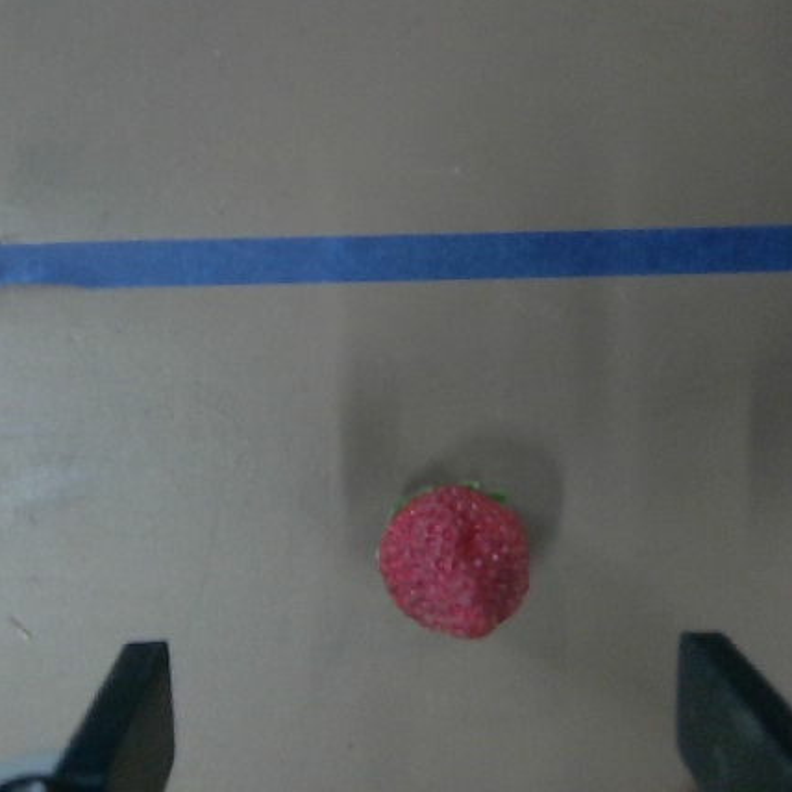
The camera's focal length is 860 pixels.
What is the current distance between the fingertips and the red berry?
A: 4 centimeters B: 8 centimeters C: 2 centimeters
C
